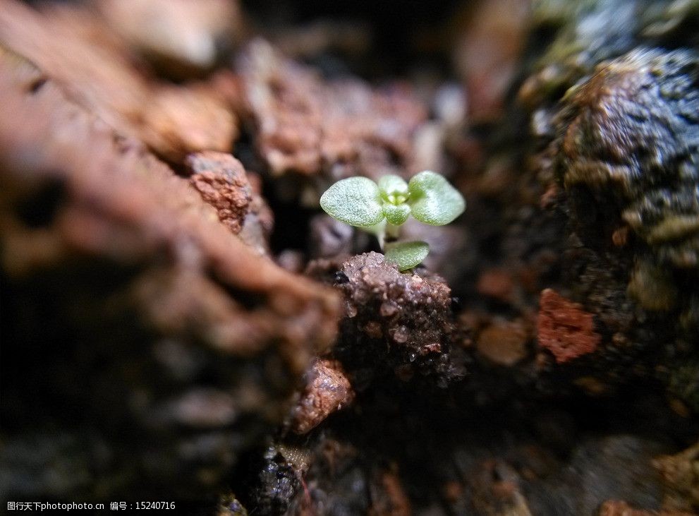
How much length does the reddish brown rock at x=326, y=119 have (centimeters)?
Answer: 1.3
